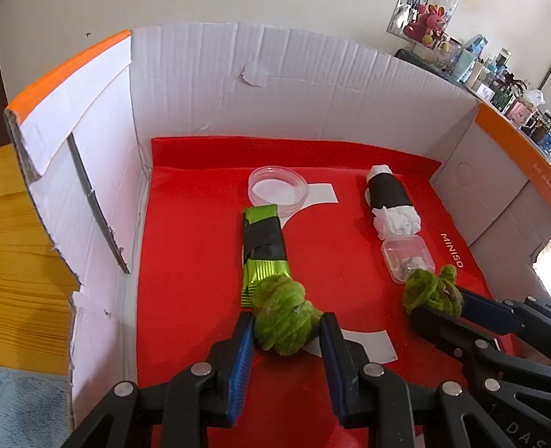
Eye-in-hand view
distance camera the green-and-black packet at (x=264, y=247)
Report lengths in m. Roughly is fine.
0.14
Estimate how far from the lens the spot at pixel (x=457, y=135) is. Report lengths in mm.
188
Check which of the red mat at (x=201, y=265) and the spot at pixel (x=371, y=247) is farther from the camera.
spot at pixel (x=371, y=247)
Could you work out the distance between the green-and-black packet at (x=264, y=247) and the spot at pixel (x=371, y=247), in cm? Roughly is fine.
7
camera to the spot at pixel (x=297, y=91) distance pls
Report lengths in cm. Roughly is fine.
16
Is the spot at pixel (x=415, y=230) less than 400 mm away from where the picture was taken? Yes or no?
Yes.
